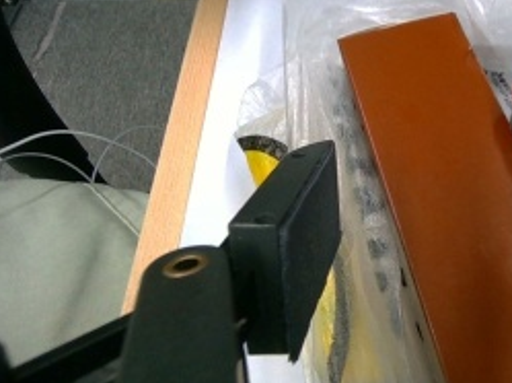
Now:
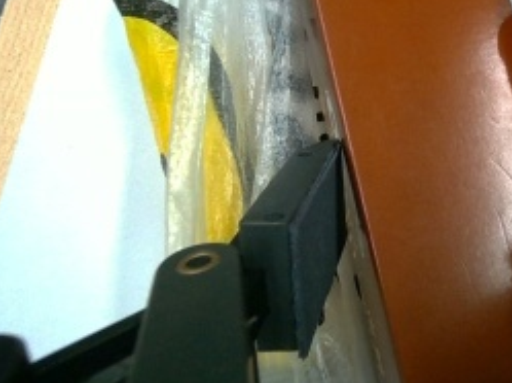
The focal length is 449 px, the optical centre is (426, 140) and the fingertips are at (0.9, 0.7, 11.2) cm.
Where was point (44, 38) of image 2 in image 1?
[187, 170]
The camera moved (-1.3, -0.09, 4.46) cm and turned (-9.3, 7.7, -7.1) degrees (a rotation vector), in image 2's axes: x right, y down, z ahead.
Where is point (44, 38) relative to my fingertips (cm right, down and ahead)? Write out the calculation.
Match in image 1: (187, 170)
Lens distortion: small
Without the rotation = (187, 170) rotated by (9.3, -7.7, 7.1) degrees = (103, 60)
Parallax in x = 103 - 44 = 59 px
Pixels from centre = 103 - 426 = -323 px
Depth = (focal length × move right - pixels from centre × move ahead) / parallax = (449 × (-1.3) - (-323) × 4.46) / 59 = (-583.7 - (-1440.58)) / 59 = 856.88 / 59 = 14.5 cm
Right of the camera ≈ -12.5 cm
Down from the camera ≈ -3.3 cm
Offset = (right, down, depth) - fingertips = (-12.5, -3.3, 14.5) - (0.9, 0.7, 11.2) = (-13.4, -4.0, 3.3) cm
Between the fingers? no
